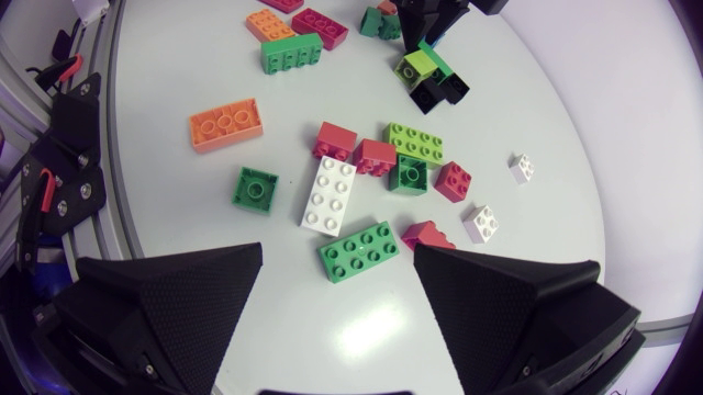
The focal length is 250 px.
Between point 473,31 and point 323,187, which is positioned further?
point 473,31

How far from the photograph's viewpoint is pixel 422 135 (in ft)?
0.792

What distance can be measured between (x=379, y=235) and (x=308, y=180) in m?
0.079

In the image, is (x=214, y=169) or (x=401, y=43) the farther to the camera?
(x=401, y=43)

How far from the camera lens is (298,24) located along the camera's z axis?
25.1 cm

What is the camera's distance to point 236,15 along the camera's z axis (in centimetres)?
25.4

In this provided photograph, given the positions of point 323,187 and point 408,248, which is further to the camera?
point 408,248

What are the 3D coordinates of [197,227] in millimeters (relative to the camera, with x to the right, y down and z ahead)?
(-124, 37, 187)

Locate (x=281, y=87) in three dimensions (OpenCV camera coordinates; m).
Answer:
(-0.062, -0.101, 0.241)

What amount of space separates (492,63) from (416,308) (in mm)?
437

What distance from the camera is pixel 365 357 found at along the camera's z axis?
7.59 inches

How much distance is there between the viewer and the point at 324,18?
0.258 m

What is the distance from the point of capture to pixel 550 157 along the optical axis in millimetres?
351

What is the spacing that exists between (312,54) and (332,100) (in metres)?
0.057

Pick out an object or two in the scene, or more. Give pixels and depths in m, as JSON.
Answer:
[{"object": "square green brick", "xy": [260, 189], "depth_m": 0.197}, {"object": "green eight-stud brick", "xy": [357, 252], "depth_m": 0.199}, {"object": "orange six-stud brick", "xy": [225, 124], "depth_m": 0.203}, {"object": "white brick", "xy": [328, 196], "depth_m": 0.204}]

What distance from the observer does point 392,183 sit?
0.231 metres

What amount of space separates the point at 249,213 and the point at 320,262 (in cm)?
7.3

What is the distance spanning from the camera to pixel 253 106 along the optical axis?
21.0 centimetres
